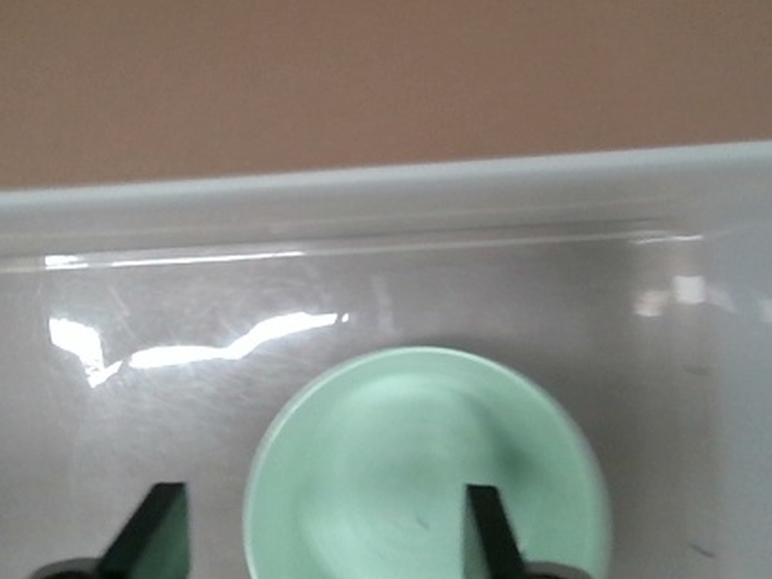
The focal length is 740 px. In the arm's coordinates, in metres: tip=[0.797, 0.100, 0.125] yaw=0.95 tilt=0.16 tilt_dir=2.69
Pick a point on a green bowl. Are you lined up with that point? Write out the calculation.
Green bowl: at (369, 456)
Where the gripper would land: (353, 453)
Gap right in the image ≈ 0.006 m
Gap up in the image ≈ -0.002 m
Image right, in the arm's axes = (cos(yaw), sin(yaw)) = (cos(0.95), sin(0.95)) = (0.582, 0.813)
Image up, in the arm's axes = (-sin(yaw), cos(yaw)) = (-0.813, 0.582)
Move = gap right × image right + gap up × image up = 0.006 × (0.582, 0.813) + (-0.002) × (-0.813, 0.582) = (0.005, 0.004) m
Target = tip + move = (0.797, 0.100) + (0.005, 0.004) = (0.802, 0.104) m
Distance to move = √(0.005² + 0.004²) = 0.006 m
Lined up (within 0.02 m)? 0.006 < 0.02, so yes
